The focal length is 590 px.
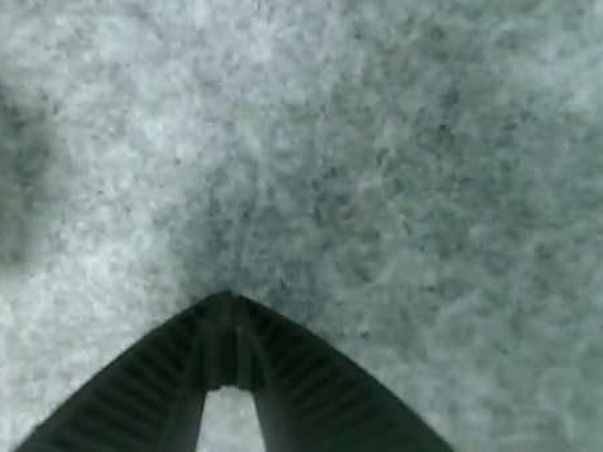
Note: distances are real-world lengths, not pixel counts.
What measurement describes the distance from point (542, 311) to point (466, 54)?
0.053 m

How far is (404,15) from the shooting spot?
0.353 feet

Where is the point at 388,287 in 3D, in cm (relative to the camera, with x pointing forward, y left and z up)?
(11.9, -1.7, -1.2)

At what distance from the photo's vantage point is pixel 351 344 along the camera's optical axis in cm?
12.2

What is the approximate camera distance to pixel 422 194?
0.116 m

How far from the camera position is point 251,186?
112 millimetres

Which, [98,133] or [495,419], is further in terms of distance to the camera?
[495,419]

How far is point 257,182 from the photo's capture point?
0.368ft

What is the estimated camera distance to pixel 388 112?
0.366 ft

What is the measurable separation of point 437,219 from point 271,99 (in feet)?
0.130

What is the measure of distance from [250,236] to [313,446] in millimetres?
43

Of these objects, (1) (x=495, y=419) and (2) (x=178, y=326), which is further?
(1) (x=495, y=419)

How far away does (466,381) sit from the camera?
0.126 m

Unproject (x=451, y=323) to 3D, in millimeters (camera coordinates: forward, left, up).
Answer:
(122, -30, -20)

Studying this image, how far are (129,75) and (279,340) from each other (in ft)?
0.180

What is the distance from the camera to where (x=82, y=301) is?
115mm

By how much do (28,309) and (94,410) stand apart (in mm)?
36

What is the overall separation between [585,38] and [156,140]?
0.265ft

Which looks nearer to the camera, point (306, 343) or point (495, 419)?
point (306, 343)

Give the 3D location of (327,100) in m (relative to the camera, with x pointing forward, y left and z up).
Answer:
(0.110, -0.005, 0.023)

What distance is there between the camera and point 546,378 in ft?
0.416
